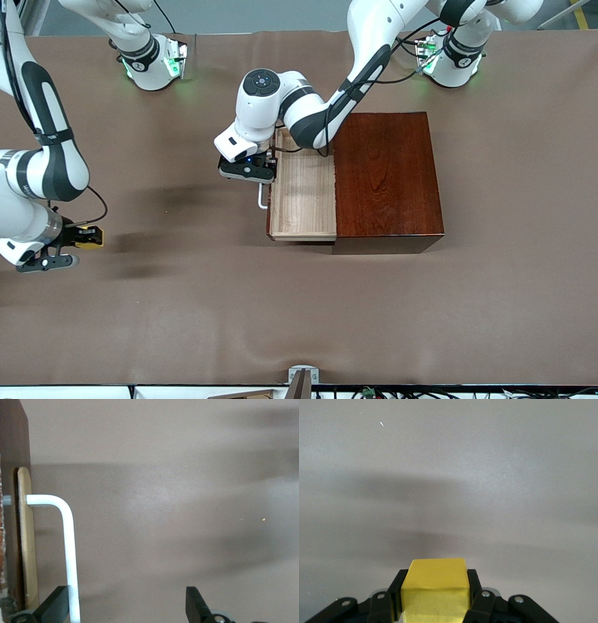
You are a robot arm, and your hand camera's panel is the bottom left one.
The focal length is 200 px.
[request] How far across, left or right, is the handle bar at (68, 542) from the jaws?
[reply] Left: 4.1 cm
